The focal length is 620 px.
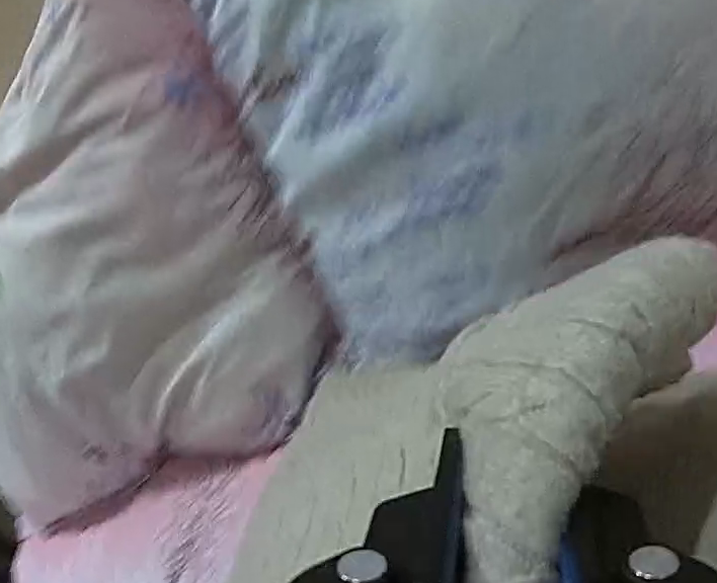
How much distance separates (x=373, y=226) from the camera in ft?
0.964

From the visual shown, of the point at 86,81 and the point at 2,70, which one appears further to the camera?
the point at 2,70

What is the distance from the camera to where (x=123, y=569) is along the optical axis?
448 millimetres

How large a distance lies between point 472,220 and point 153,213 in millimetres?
187

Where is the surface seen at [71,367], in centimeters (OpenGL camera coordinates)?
(-19.6, -4.9, -38.7)

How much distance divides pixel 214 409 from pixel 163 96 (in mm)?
189

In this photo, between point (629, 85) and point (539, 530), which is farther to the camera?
point (629, 85)

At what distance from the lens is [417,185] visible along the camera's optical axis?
0.871 feet

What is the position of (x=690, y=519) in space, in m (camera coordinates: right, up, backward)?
(0.101, -0.073, -0.166)

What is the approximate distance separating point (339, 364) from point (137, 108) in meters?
0.194

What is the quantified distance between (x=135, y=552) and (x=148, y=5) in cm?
39.0

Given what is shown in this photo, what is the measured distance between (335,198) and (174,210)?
4.14 inches

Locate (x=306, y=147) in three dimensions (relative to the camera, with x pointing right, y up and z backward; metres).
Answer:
(-0.027, 0.068, -0.293)

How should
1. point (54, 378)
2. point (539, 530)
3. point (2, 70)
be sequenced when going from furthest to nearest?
point (2, 70) > point (54, 378) > point (539, 530)

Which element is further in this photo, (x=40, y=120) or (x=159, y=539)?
(x=159, y=539)

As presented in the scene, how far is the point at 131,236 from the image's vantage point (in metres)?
0.348

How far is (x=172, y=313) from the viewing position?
0.369 m

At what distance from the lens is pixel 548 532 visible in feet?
0.291

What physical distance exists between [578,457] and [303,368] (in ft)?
0.953

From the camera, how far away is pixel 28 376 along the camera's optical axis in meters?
0.408

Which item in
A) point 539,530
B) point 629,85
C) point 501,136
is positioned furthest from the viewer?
point 501,136

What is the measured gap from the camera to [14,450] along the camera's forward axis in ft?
1.571

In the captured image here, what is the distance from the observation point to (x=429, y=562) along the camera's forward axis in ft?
0.275
